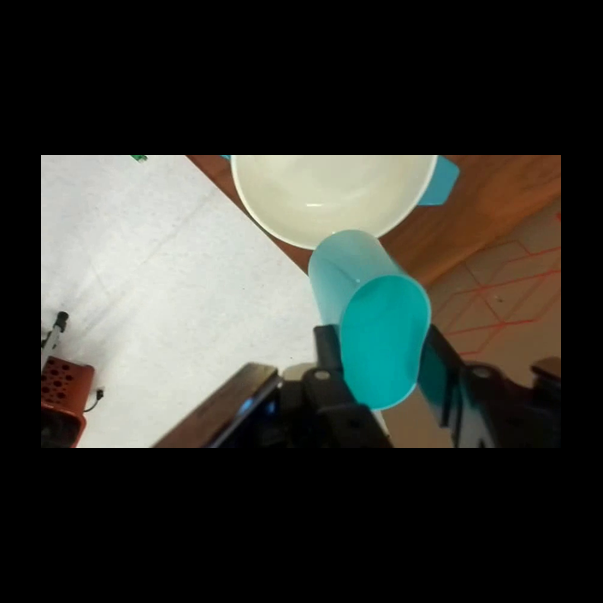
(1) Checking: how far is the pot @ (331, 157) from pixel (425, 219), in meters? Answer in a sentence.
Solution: A straight line from the pot @ (331, 157) to pixel (425, 219) would be 0.10 metres long.
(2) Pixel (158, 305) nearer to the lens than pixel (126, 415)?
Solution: Yes.
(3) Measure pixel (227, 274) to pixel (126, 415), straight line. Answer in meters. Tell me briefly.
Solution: The 3D distance between pixel (227, 274) and pixel (126, 415) comes to 0.71 metres.
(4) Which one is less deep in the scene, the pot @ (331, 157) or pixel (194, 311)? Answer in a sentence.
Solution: The pot @ (331, 157) and pixel (194, 311) differ in depth, and the closer of them is the pot @ (331, 157).
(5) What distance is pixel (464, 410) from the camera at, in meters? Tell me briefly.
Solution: Pixel (464, 410) appears at a camera distance of 0.13 metres.
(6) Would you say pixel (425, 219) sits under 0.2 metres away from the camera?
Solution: No.
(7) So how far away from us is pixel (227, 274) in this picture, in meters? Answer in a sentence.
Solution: Seen from the camera, pixel (227, 274) lies at a depth of 1.30 metres.
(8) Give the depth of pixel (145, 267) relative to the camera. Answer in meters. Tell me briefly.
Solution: The depth at pixel (145, 267) is 1.27 metres.
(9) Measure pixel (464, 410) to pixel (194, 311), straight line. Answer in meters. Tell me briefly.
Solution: The Euclidean distance from pixel (464, 410) to pixel (194, 311) measures 1.29 metres.
